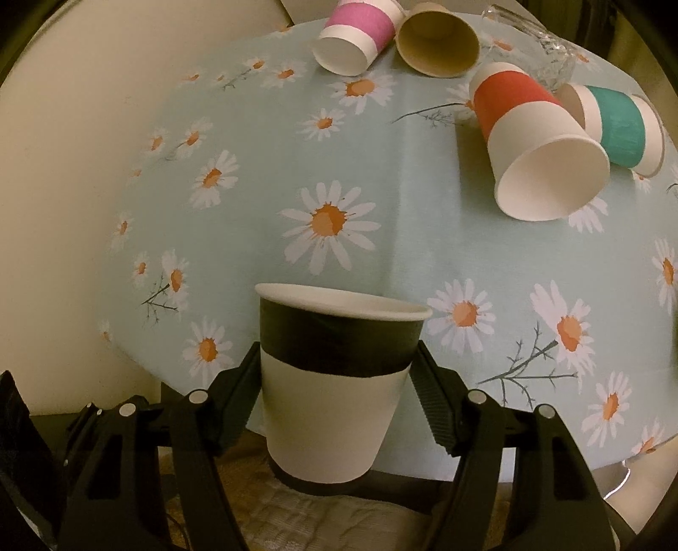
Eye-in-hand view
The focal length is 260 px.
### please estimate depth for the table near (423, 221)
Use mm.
148 millimetres

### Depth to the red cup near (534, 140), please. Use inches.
3 inches

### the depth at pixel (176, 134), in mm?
265 millimetres

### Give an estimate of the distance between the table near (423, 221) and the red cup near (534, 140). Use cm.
8 centimetres

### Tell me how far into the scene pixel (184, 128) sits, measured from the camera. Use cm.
26 centimetres

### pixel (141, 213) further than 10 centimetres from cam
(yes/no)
yes

